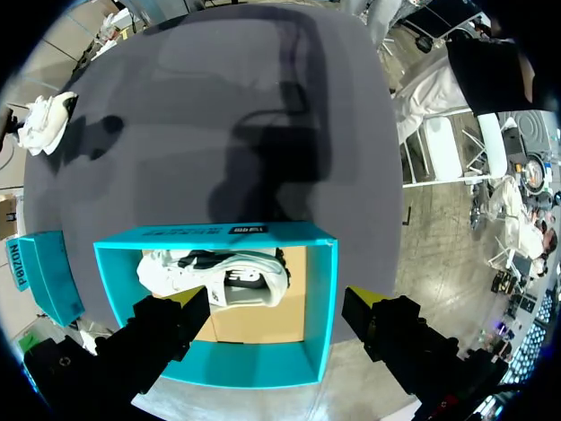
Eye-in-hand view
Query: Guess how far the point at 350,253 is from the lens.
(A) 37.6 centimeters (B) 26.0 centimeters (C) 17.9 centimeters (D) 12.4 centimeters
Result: A
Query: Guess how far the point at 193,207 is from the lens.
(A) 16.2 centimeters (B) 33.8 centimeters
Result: B
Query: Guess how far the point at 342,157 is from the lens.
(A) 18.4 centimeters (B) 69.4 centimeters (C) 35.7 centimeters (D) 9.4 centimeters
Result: C
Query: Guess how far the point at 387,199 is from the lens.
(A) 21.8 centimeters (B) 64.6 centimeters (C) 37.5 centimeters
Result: C
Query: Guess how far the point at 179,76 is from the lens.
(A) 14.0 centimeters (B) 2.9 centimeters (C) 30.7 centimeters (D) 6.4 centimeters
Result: C
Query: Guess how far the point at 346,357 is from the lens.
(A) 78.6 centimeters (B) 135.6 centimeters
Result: B
